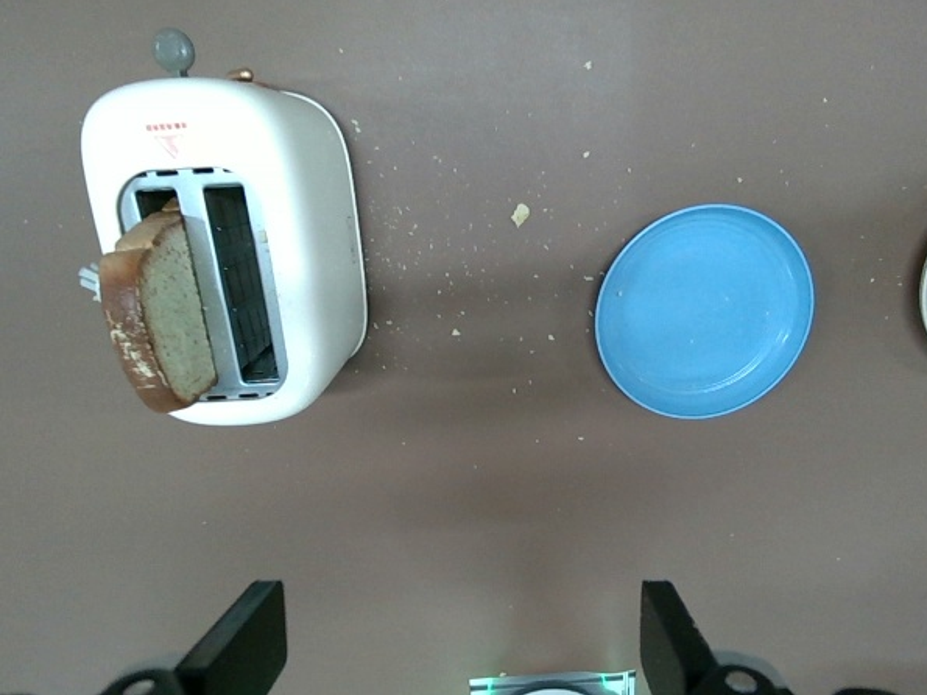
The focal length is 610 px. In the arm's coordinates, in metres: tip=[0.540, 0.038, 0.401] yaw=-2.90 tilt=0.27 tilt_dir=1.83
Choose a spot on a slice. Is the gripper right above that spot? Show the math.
Slice: at (150, 296)
Spot straight below the gripper: (487, 275)
Error right in the image ≈ -0.180 m
Error up in the image ≈ 0.040 m, ignoring height (the point only appears below the landing spot because of the viewpoint)
Image right, in the arm's axes = (cos(yaw), sin(yaw)) = (cos(-2.90), sin(-2.90)) = (-0.971, -0.239)
Image up, in the arm's axes = (-sin(yaw), cos(yaw)) = (0.239, -0.971)
Move = error right × image right + error up × image up = -0.180 × (-0.971, -0.239) + 0.040 × (0.239, -0.971) = (0.184, 0.004) m
Goal = tip + move = (0.540, 0.038) + (0.184, 0.004) = (0.724, 0.042) m
Distance to move = √(0.184² + 0.004²) = 0.184 m
Lined up (within 0.02 m)? 0.184 ≥ 0.02, so no
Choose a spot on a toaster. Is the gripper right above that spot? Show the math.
Toaster: at (251, 156)
Spot straight below the gripper: (487, 275)
Error right in the image ≈ -0.135 m
Error up in the image ≈ 0.111 m
Image right, in the arm's axes = (cos(yaw), sin(yaw)) = (cos(-2.90), sin(-2.90)) = (-0.971, -0.239)
Image up, in the arm's axes = (-sin(yaw), cos(yaw)) = (0.239, -0.971)
Move = error right × image right + error up × image up = -0.135 × (-0.971, -0.239) + 0.111 × (0.239, -0.971) = (0.158, -0.076) m
Goal = tip + move = (0.540, 0.038) + (0.158, -0.076) = (0.698, -0.038) m
Distance to move = √(0.158² + (-0.076)²) = 0.175 m
Lined up (within 0.02 m)? 0.175 ≥ 0.02, so no
